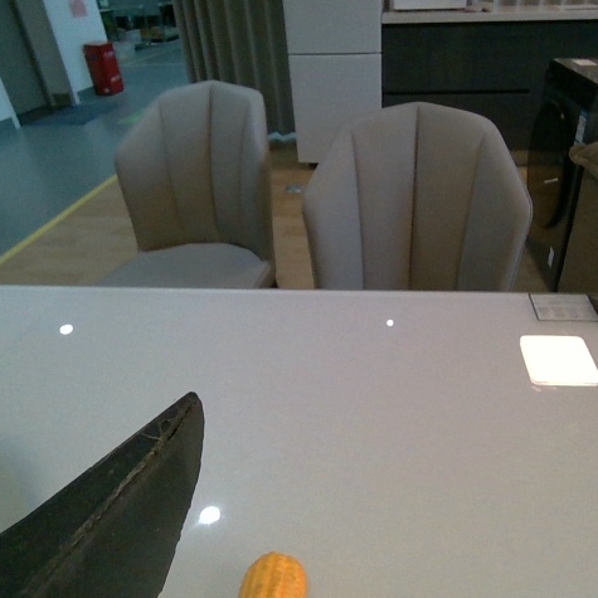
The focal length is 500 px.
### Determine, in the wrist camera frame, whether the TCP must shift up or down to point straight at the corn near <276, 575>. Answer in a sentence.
Seen from the hand camera, aiming at the corn near <276, 575> calls for a shift down.

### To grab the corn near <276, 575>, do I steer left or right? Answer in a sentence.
Aligning the TCP with the corn near <276, 575> requires a shift to the left.

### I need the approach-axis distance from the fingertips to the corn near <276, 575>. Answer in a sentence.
Projected onto the approach axis, the distance from the fingertips to the corn near <276, 575> comes to 0.144m.

